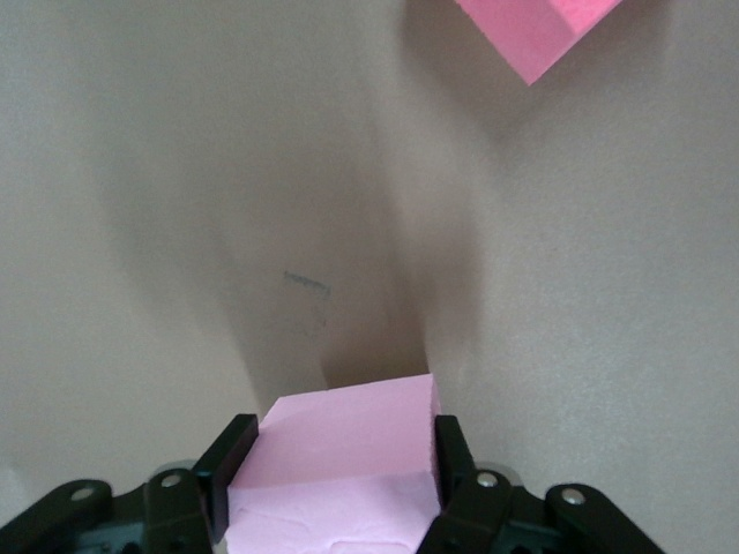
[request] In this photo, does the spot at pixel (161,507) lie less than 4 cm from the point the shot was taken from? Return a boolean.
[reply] false
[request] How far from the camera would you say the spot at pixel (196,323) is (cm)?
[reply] The camera is 19.0 cm from the spot at pixel (196,323).
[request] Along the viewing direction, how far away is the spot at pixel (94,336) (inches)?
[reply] I'd estimate 7.8 in.
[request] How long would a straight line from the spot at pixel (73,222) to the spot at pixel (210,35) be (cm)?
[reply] They're about 9.7 cm apart.
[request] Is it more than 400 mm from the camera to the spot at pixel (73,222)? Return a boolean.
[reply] false
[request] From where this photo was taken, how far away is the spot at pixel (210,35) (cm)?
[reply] Roughly 16.1 cm from the viewpoint.
